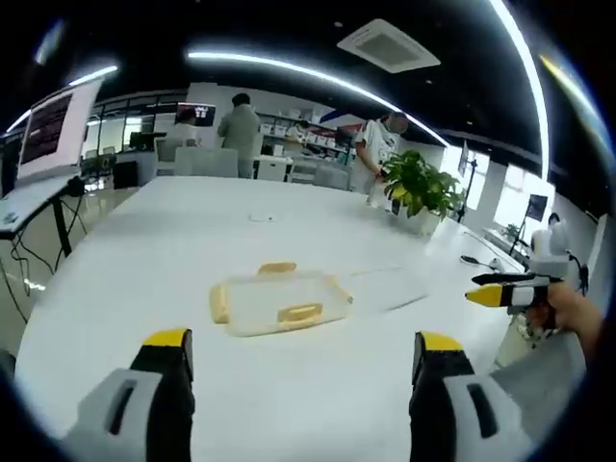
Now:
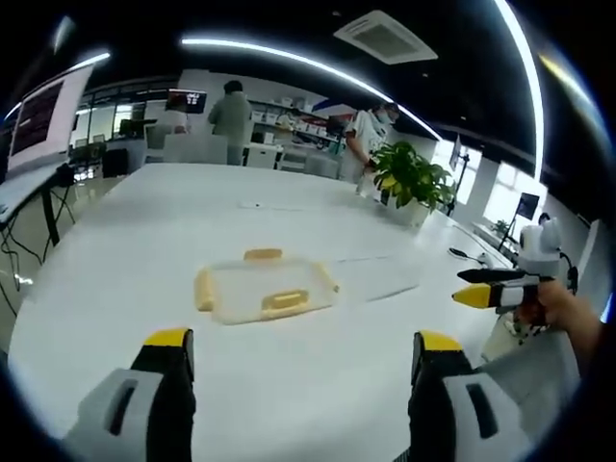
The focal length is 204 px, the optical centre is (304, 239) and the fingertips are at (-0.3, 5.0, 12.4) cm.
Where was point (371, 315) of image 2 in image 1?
[383, 325]
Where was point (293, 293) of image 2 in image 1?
[307, 306]
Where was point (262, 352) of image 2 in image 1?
[276, 363]
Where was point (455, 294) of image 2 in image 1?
[468, 293]
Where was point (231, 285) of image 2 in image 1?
[246, 298]
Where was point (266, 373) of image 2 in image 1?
[279, 384]
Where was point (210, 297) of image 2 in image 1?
[226, 310]
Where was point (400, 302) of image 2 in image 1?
[412, 312]
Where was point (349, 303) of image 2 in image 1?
[362, 314]
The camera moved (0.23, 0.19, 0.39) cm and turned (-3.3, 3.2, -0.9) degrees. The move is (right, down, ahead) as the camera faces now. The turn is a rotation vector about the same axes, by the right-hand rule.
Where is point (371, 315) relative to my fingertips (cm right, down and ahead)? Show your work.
Match in image 1: (383, 325)
Lens distortion: too large to triangulate
Depth by eye ≈ 27.6 cm
Right of the camera ≈ 9.9 cm
Down from the camera ≈ 11.3 cm
From the fingertips = (right, down, depth) − fingertips = (9.9, 11.3, 27.6) − (-0.3, 5.0, 12.4) = (10.2, 6.3, 15.2) cm
Would closing now pinch that exact spot? no
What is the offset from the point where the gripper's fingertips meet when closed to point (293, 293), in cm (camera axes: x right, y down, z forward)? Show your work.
Match in image 1: (307, 306)
Lens distortion: small
Without the rotation = (307, 306) rotated by (3.3, -3.2, 0.9) degrees = (295, 293)
Parallax in x = 295 − 293 = 2 px, too small to triangulate
Depth by eye ≈ 23.6 cm
Right of the camera ≈ -1.3 cm
Down from the camera ≈ 6.4 cm
From the fingertips = (right, down, depth) − fingertips = (-1.3, 6.4, 23.6) − (-0.3, 5.0, 12.4) = (-1.0, 1.4, 11.2) cm
Would closing now pinch that exact spot? no
